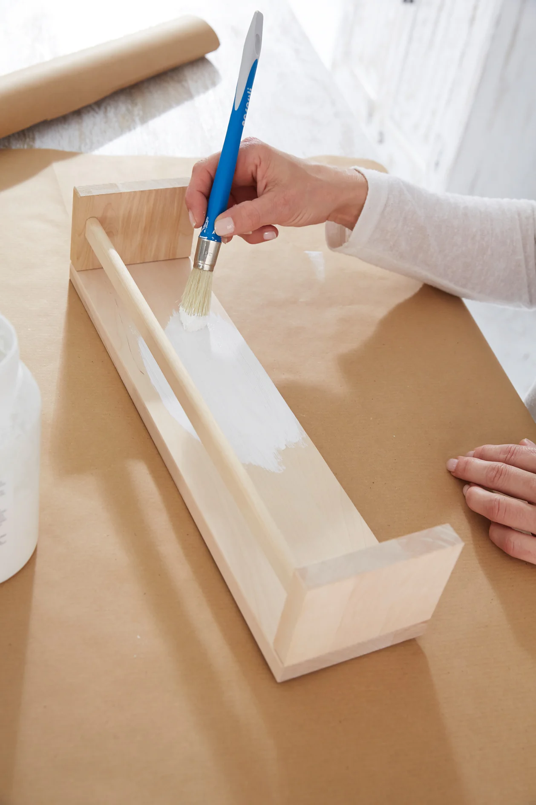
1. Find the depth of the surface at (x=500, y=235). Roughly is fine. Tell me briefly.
Estimated at 898 mm.
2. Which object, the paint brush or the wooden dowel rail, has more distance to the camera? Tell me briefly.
The paint brush sits farther back.
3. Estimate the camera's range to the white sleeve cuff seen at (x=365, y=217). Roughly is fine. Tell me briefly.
Around 863 mm.
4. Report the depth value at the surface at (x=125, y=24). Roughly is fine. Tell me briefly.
Somewhere near 1144 mm.
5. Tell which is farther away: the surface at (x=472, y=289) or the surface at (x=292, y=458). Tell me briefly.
The surface at (x=472, y=289), it's more distant.
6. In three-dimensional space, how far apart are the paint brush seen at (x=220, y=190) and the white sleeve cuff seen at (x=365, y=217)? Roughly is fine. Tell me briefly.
Estimated: 139 mm.
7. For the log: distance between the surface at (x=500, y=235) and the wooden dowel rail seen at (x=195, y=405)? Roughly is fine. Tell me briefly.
Close to 356 mm.
